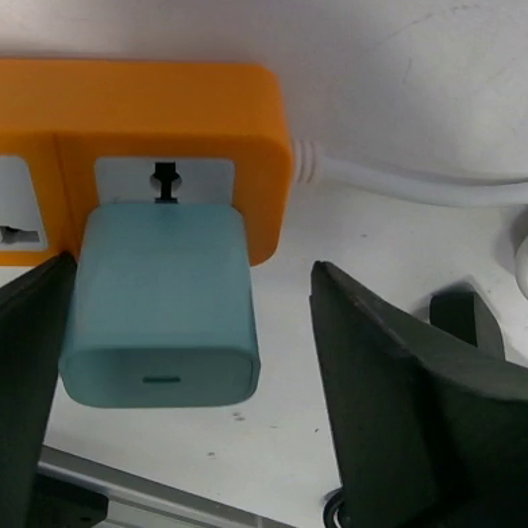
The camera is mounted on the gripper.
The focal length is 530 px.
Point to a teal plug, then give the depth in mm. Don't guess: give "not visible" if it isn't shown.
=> column 161, row 305, 110 mm
